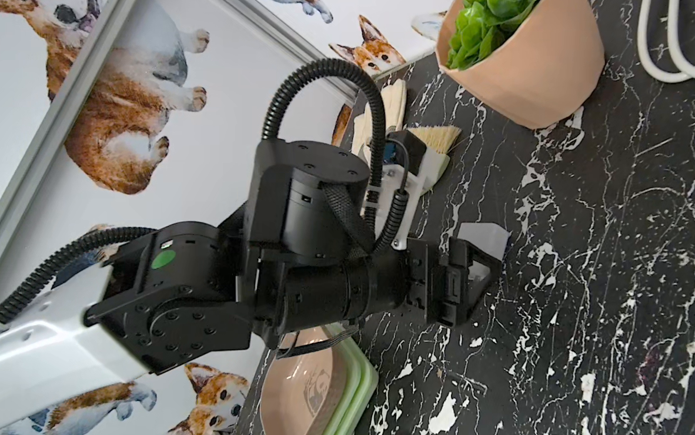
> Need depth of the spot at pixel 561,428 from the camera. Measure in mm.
About 271 mm
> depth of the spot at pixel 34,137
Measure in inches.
About 26.6 in
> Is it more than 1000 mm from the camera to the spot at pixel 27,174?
Nope
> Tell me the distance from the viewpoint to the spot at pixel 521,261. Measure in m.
About 0.359 m
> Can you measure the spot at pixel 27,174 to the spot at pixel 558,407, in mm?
About 766 mm
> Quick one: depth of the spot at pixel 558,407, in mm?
About 279 mm
